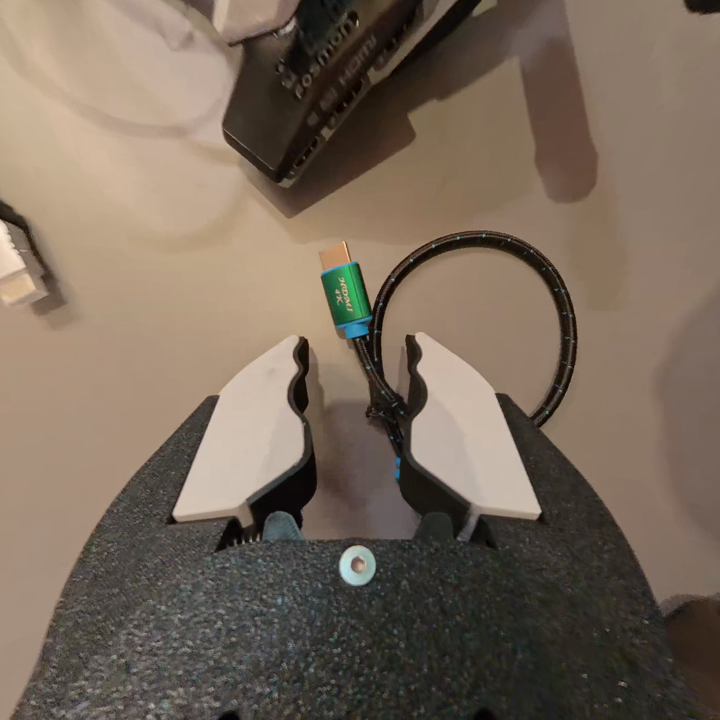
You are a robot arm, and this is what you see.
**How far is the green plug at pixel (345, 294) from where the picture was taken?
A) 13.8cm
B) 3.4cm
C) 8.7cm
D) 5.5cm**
A)

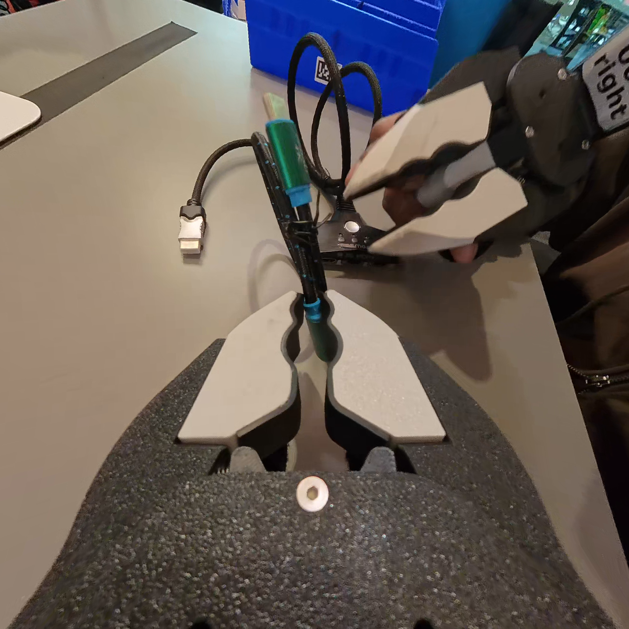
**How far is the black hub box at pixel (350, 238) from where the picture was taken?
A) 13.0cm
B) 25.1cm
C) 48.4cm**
B)

